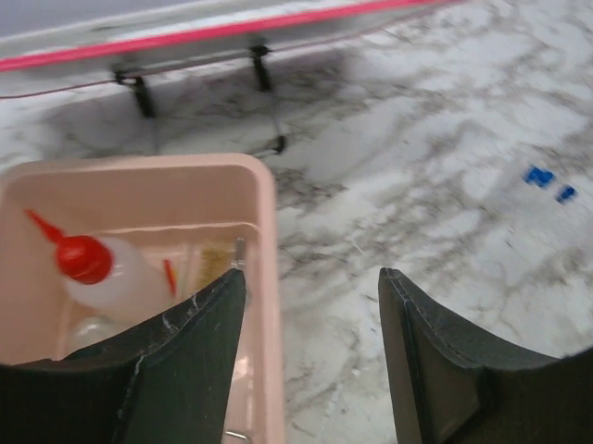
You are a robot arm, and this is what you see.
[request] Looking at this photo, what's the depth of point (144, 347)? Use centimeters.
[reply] 8.0
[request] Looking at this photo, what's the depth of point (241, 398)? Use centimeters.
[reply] 38.6
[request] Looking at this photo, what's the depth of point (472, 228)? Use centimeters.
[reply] 45.8
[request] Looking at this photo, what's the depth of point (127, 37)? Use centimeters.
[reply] 58.3
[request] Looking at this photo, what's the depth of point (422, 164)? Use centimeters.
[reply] 49.4
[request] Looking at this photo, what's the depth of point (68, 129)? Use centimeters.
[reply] 51.8
